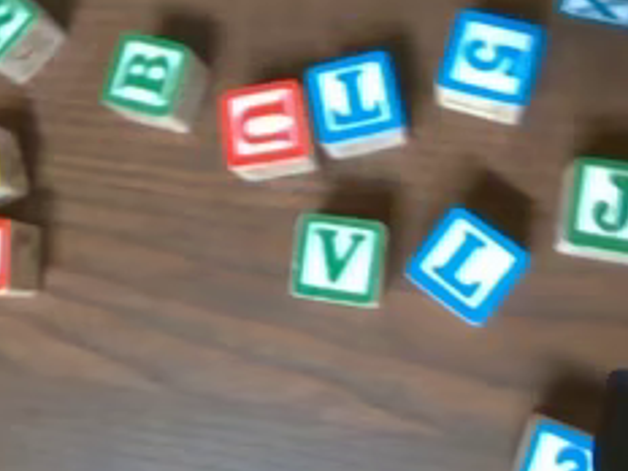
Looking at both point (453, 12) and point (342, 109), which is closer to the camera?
point (342, 109)

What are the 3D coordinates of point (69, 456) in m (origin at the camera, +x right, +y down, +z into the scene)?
(-0.100, 0.090, 0.356)

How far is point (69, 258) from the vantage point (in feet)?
1.194

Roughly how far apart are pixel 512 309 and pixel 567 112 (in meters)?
0.076

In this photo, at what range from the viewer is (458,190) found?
1.130 feet

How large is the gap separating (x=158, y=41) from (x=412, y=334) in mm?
148

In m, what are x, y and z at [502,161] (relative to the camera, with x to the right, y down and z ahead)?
(0.069, -0.029, 0.343)

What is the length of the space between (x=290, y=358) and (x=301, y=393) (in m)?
0.014

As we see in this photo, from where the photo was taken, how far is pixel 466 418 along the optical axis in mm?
336

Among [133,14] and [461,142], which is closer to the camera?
[461,142]

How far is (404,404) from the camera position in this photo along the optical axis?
34.0cm

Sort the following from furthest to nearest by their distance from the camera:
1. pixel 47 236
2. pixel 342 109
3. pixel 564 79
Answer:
pixel 47 236, pixel 564 79, pixel 342 109

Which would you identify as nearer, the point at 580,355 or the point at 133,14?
the point at 580,355

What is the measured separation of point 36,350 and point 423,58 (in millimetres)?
199

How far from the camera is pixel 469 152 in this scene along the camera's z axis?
346 millimetres

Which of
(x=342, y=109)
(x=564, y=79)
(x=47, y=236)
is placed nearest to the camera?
(x=342, y=109)

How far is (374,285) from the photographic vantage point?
1.034ft

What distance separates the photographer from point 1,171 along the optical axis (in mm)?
346

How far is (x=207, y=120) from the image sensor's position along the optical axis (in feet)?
1.185

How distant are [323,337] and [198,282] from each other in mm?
54

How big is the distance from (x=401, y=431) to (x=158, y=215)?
126mm

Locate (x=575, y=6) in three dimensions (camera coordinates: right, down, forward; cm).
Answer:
(9.5, -8.5, 33.4)

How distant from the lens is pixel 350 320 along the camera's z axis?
346mm
